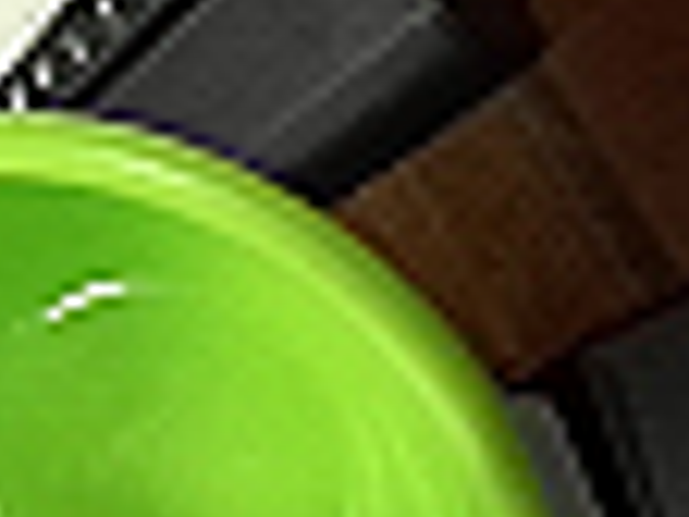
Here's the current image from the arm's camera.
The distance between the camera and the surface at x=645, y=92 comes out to 102.4 centimeters.
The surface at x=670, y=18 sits 99.2 centimeters from the camera.
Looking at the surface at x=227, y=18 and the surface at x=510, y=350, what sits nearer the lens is the surface at x=227, y=18.
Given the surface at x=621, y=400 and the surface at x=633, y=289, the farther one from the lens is the surface at x=633, y=289.
